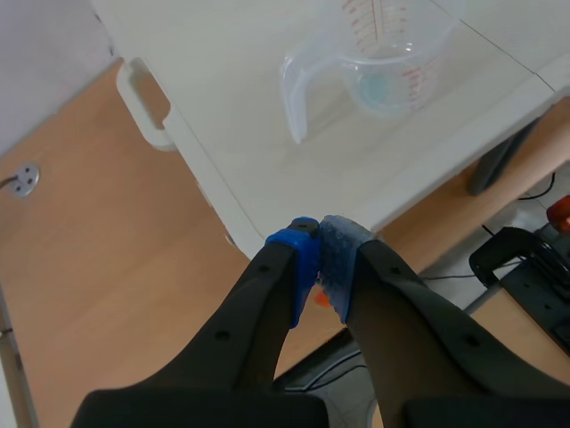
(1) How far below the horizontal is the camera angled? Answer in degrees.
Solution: 66
